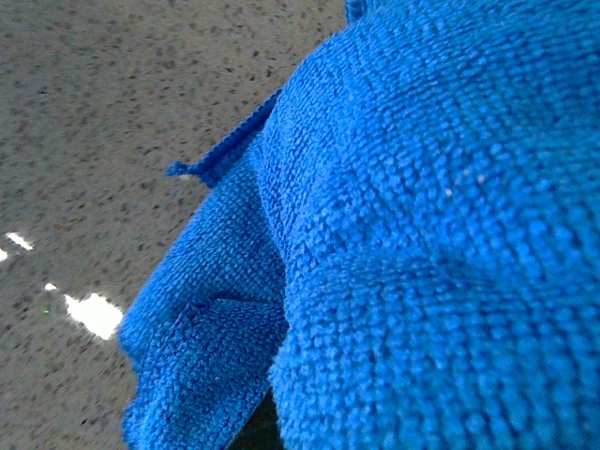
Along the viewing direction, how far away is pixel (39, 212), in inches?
5.5
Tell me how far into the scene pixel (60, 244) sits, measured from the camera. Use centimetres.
13.8
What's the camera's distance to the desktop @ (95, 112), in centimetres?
13.7
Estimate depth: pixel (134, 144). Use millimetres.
135
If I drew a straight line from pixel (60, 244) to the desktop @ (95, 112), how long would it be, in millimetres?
51
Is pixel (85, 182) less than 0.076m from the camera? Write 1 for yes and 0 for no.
0
